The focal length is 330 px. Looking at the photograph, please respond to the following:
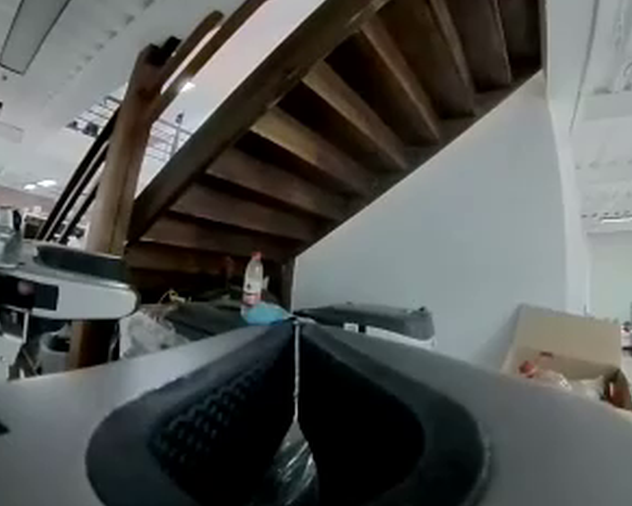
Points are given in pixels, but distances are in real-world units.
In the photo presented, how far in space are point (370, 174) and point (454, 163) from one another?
0.54 meters

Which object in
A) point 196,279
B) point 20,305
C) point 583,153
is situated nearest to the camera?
point 20,305

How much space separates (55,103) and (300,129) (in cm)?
302.6

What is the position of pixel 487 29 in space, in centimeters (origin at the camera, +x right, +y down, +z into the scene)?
(82.7, -99.2, 119.6)

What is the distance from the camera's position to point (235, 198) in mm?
1728

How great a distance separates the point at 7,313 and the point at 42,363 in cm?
196.3

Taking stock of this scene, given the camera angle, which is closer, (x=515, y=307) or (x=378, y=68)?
(x=378, y=68)

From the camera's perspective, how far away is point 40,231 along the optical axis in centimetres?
231.0

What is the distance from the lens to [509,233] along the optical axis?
1.77 metres

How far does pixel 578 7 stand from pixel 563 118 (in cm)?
114.2

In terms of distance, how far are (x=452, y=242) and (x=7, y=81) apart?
163.88 inches

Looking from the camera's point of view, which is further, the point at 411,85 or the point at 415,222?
the point at 415,222

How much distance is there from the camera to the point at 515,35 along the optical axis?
1.38 m

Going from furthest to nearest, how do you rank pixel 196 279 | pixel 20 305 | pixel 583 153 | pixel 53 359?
1. pixel 583 153
2. pixel 196 279
3. pixel 53 359
4. pixel 20 305

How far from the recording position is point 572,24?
103.3 centimetres

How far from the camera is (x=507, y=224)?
1771 mm

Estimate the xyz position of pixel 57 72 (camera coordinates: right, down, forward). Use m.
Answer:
(-2.270, -1.440, 2.076)

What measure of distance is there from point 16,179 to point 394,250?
705.4 cm

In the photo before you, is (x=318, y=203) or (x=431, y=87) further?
(x=318, y=203)

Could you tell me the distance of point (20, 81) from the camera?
2.19m

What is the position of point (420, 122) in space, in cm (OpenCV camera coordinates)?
(57.6, -68.4, 163.6)

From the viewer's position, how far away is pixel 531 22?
1.26 metres

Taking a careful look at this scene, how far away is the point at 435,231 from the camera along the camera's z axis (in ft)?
6.48
